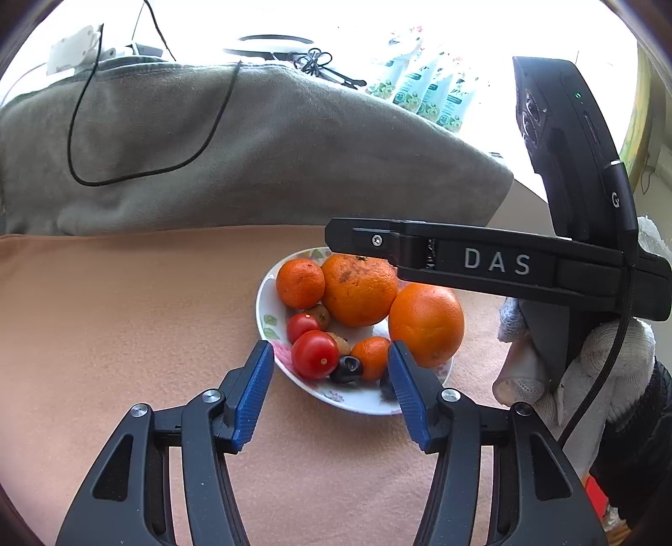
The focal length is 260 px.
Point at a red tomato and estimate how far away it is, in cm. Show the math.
Location: (316, 355)
Endpoints: (315, 330), (315, 379)
Apparent size = 379 - 330 = 49 px
Real size ~ 3.1 cm
Distance = focal length * real size / apparent size = 260 * 3.1 / 49 = 16.4 cm
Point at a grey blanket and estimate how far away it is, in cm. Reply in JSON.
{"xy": [302, 148], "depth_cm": 23.2}
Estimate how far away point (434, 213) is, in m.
0.385
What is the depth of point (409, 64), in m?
0.358
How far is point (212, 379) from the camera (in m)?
0.163
